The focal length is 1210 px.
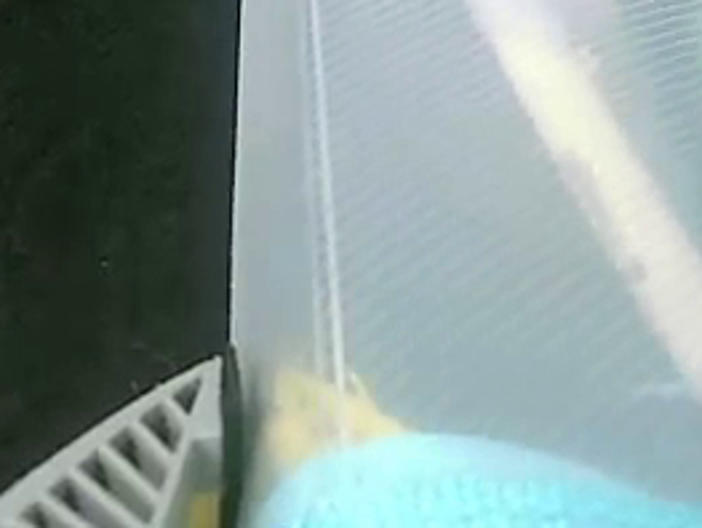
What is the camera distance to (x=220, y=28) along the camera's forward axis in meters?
0.259

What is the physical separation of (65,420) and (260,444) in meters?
0.103

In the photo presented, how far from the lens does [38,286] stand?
0.235m

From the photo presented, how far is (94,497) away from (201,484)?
0.015 m

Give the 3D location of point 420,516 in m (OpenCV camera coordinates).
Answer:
(0.006, 0.021, 0.101)

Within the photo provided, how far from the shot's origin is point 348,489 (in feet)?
0.341

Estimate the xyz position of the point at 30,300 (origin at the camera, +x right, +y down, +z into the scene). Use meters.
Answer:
(-0.061, 0.007, 0.234)

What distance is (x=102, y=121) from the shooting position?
9.84 inches

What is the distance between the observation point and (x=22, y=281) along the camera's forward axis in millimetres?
235

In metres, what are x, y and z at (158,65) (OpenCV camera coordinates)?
(-0.041, -0.042, 0.256)

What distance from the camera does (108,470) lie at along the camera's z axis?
116mm

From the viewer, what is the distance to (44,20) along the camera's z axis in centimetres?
25.9

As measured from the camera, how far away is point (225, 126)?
25.1 centimetres

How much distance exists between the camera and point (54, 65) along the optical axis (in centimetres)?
25.4
